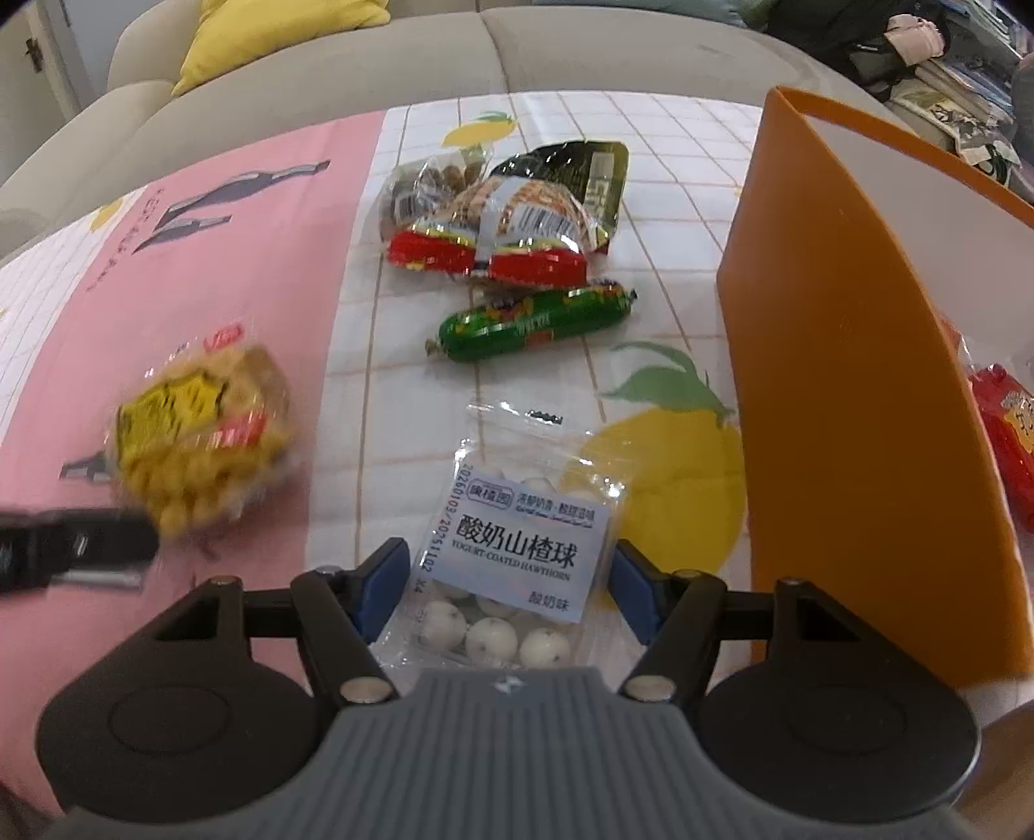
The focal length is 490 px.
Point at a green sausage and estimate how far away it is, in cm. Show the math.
Position in the image: (532, 322)
Edge pixels: (526, 296), (537, 343)
Size in pixels = sqrt((537 - 526)^2 + (343 - 296)^2) = 48 px
Real size ≈ 2.0 cm
Depth = focal length * real size / size in pixels = 490 * 2.0 / 48 = 20.4 cm
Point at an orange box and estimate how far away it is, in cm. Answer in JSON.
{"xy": [833, 387], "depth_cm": 11.1}
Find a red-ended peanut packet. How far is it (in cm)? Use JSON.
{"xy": [501, 230], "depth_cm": 18.2}
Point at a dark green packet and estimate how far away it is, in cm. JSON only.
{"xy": [581, 165], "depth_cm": 25.5}
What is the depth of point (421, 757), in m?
0.043
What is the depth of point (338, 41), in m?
0.560
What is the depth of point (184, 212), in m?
0.320
